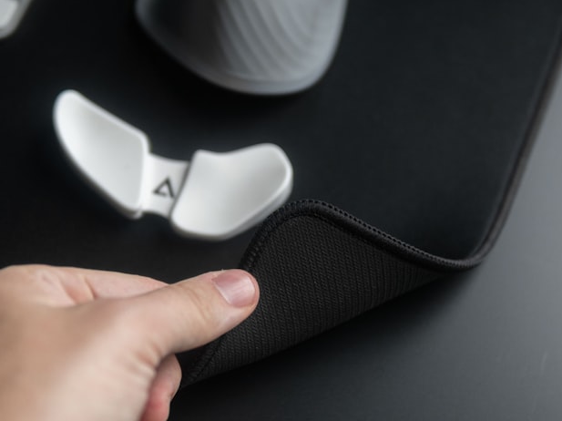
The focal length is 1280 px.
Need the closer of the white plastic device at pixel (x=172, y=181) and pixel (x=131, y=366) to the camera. pixel (x=131, y=366)
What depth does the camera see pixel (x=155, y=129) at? about 487 mm
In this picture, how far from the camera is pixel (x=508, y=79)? about 505 mm
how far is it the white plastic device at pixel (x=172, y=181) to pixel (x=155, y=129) about 29 mm
